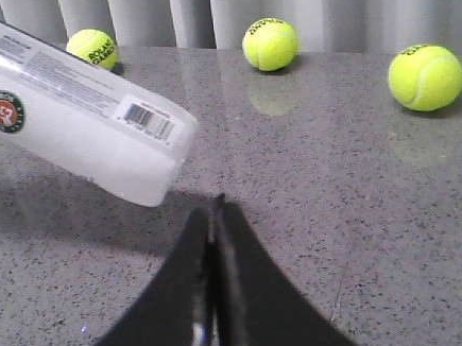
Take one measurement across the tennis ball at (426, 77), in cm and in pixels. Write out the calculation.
Physical size: about 6.3 cm
Endpoints: (426, 45), (426, 110)
Size in pixels = 110 - 45 = 65 px
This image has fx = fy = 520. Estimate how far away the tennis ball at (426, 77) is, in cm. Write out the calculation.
Distance from the camera = focal length * physical size / size in pixels = 520 * 6.3 / 65 = 50.4 cm
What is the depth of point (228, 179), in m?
0.468
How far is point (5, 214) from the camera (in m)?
0.466
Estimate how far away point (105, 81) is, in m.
0.342
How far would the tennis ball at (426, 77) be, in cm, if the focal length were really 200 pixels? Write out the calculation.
Distance from the camera = focal length * physical size / size in pixels = 200 * 6.3 / 65 = 19.4 cm
